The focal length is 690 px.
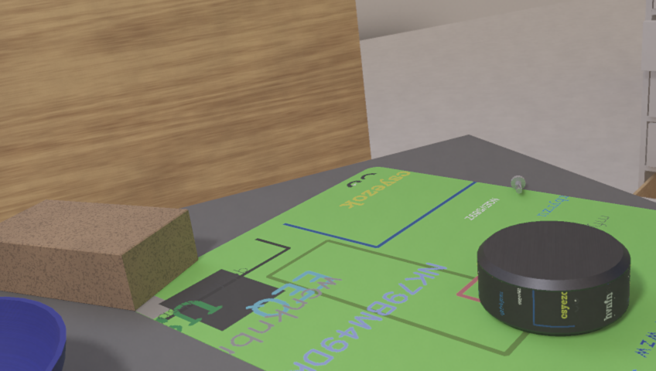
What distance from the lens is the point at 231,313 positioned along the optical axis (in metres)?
0.44

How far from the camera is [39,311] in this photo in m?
0.37

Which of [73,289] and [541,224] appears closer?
[541,224]

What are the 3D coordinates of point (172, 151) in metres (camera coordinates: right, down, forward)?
(-0.202, -0.044, 0.896)

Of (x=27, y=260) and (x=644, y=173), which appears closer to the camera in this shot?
(x=27, y=260)

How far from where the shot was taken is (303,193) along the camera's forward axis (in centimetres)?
62.9

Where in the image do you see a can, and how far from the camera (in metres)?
(554,277), 0.366 metres

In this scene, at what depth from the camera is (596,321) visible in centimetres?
36.9

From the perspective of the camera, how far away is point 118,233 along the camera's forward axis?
47.6 cm

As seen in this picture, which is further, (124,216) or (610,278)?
(124,216)

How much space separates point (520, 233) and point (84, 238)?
0.957 ft

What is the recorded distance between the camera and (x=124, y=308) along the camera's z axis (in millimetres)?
461

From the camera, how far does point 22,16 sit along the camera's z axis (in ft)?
2.57

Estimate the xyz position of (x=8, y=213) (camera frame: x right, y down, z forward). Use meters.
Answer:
(-0.389, 0.034, 0.836)

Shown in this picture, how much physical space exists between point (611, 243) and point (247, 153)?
613mm

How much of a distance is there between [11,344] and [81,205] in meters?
0.17

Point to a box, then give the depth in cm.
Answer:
(95, 252), 45.3 cm

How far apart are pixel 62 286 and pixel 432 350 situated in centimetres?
26.4

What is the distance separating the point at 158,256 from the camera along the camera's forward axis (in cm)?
47.8

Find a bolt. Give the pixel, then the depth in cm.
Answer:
(518, 183), 56.8 cm
